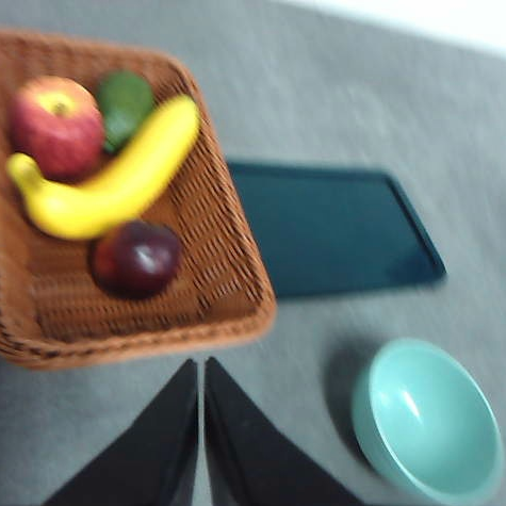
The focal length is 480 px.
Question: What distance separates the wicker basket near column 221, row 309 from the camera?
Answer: Approximately 37.7 centimeters.

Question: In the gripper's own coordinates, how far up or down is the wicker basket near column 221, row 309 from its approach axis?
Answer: The gripper should go 10.0 centimeters down.

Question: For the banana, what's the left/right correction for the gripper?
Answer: Looks like 7.2 centimeters to the left.

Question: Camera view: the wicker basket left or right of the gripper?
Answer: That's right.

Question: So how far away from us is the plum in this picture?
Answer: Approximately 32.7 centimeters.

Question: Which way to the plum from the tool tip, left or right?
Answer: My answer: left.

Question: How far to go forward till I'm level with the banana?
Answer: 26.7 centimeters forward.

